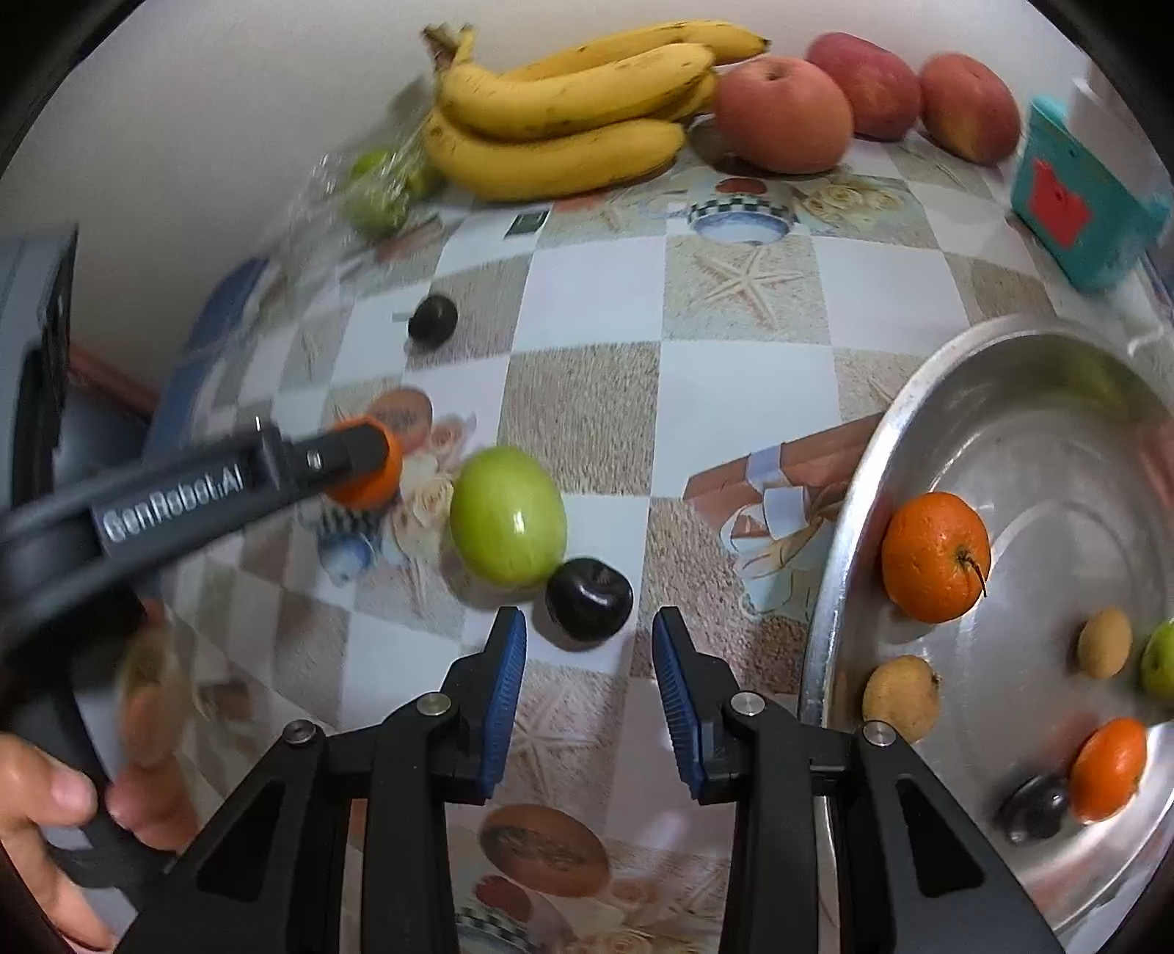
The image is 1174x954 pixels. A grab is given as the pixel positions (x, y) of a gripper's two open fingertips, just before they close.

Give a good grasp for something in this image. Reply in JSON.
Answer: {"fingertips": [[428, 381], [458, 278]]}

